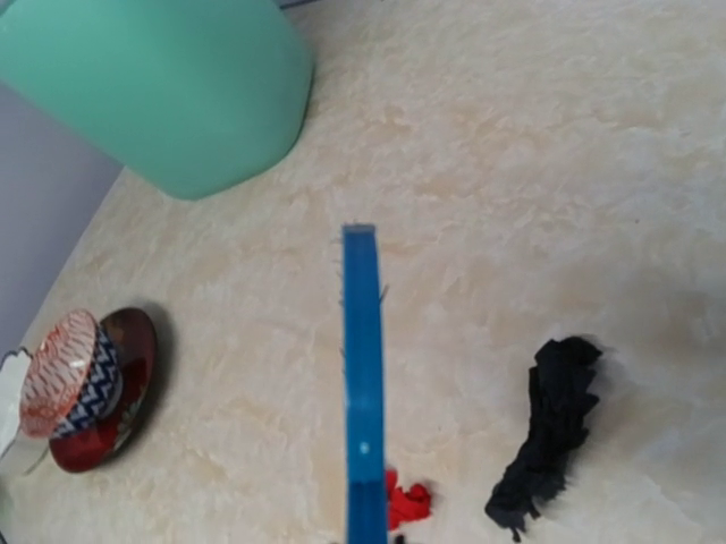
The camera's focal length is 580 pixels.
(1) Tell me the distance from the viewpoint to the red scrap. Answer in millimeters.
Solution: The camera is 287 mm from the red scrap.
